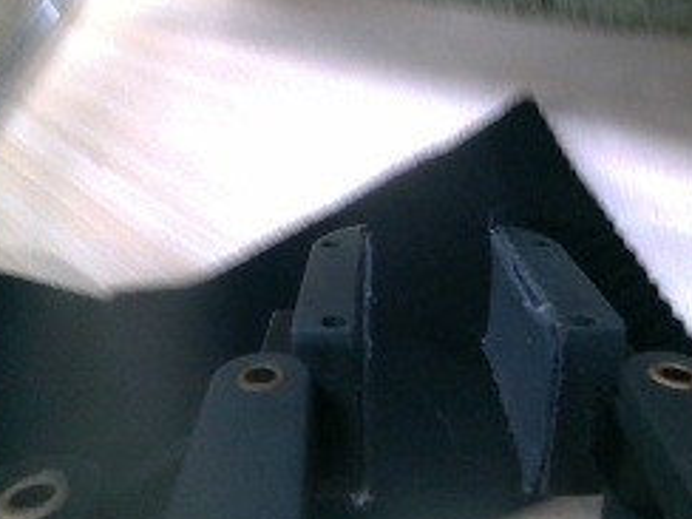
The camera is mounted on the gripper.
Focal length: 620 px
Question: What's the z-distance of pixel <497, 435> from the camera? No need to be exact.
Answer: 0.09 metres.

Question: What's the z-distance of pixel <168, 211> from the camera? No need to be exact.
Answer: 0.18 metres.

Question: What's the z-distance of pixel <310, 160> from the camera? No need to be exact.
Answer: 0.16 metres.

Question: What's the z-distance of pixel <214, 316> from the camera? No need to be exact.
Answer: 0.15 metres.

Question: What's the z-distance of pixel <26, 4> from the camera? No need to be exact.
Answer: 0.27 metres.

